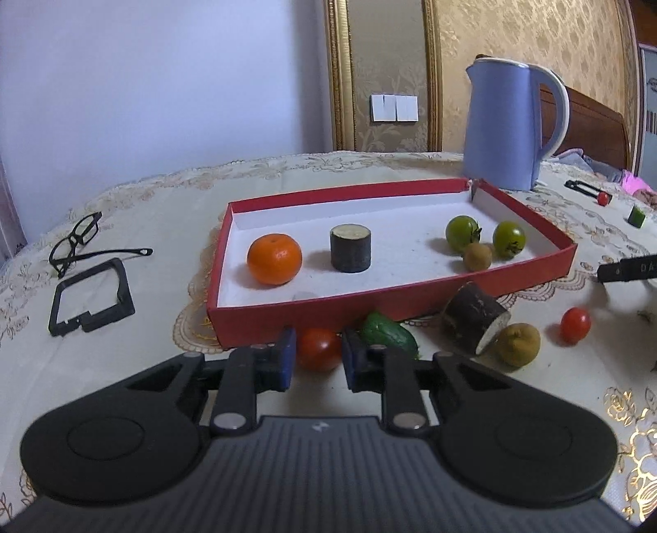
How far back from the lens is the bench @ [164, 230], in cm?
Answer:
It's roughly 35.9 centimetres from the lens.
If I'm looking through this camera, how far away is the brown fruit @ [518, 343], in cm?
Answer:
Roughly 14.4 centimetres from the viewpoint.
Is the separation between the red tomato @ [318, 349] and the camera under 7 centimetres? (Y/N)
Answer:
N
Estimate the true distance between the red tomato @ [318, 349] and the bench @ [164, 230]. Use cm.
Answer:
Close to 29.6 centimetres.
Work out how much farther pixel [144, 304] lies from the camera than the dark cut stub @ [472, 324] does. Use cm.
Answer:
Around 6.8 centimetres deeper.
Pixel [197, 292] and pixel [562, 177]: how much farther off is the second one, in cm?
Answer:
29.9 centimetres behind.
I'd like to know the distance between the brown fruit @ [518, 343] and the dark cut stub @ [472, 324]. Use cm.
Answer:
~3.1 centimetres
